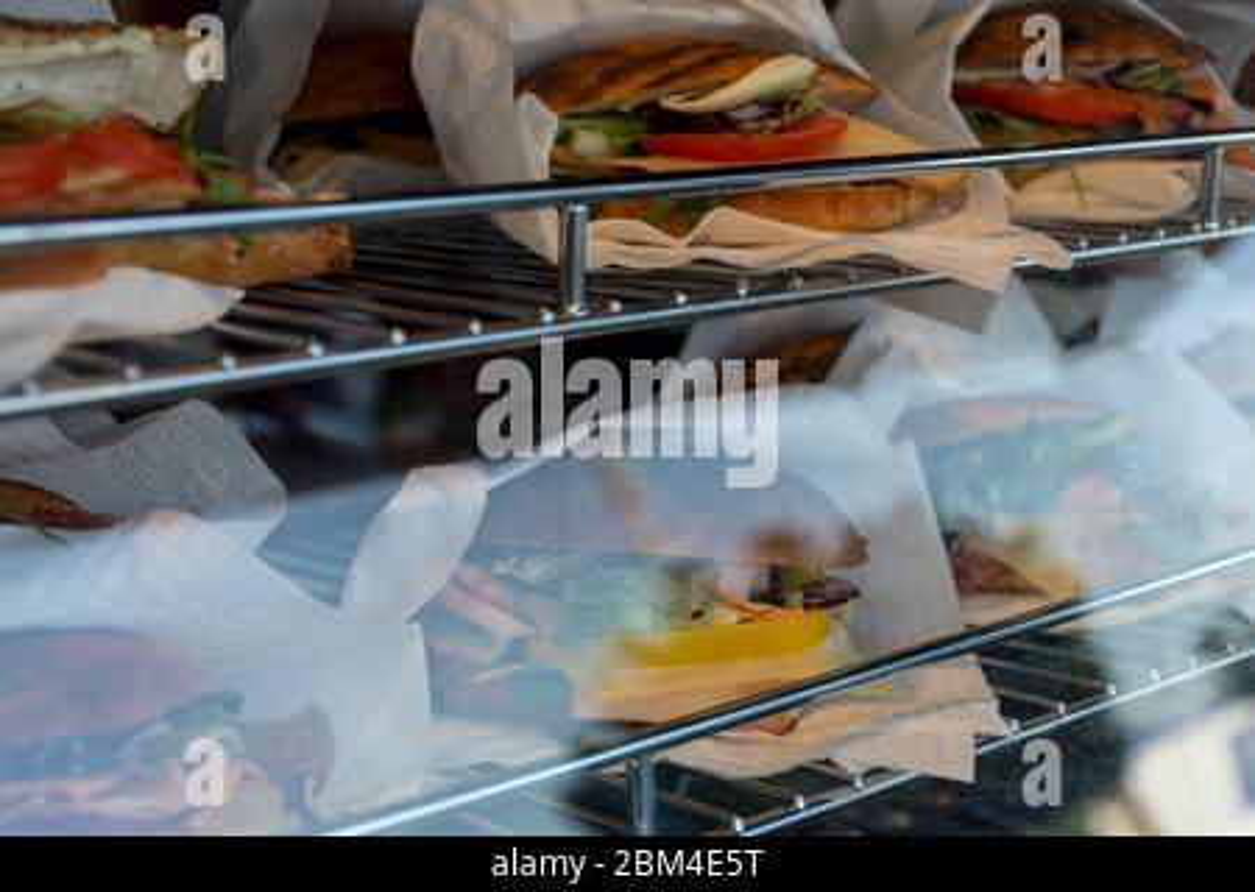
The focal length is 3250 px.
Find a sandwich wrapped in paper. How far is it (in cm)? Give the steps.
Location: (706, 606)
Edges: (394, 611), (957, 606)
Size in the image = √((957 − 394)² + (611 − 606)²) = 563 px
Actual size ≈ 18.7 cm
Depth = focal length × actual size / size in the image = 3250 × 18.7 / 563 = 107.9 cm
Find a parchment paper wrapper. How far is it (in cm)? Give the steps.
Location: (877, 617)
Edges: (414, 589), (955, 628)
Size in the image = √((955 − 414)² + (628 − 589)²) = 542 px
Actual size ≈ 19.2 cm
Depth = focal length × actual size / size in the image = 3250 × 19.2 / 542 = 115.1 cm
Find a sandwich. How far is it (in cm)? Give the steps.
Location: (726, 126)
Edges: (520, 87), (960, 182)
Size in the image = √((960 − 520)² + (182 − 87)²) = 450 px
Actual size ≈ 15.2 cm
Depth = focal length × actual size / size in the image = 3250 × 15.2 / 450 = 109.8 cm
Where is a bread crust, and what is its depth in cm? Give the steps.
Location: (667, 73)
Edges: (520, 85), (874, 85)
Size in the image = 874 − 520 = 354 px
Actual size ≈ 11.9 cm
Depth = focal length × actual size / size in the image = 3250 × 11.9 / 354 = 109.3 cm
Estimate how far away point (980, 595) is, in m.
1.224
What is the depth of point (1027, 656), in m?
1.179
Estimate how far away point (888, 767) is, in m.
1.057
